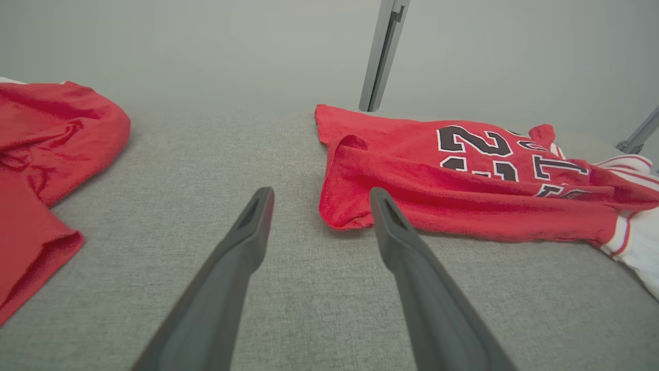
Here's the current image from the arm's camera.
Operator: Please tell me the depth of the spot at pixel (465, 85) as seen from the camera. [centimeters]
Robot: 73 cm, roughly.
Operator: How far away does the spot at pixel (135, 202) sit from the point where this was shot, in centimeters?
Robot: Roughly 21 cm.
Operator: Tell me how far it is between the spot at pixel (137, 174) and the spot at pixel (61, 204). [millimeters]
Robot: Approximately 61 mm.
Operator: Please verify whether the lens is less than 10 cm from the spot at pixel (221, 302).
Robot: Yes
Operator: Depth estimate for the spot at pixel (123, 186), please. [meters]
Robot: Approximately 0.23 m.
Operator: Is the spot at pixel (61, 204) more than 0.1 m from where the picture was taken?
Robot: Yes
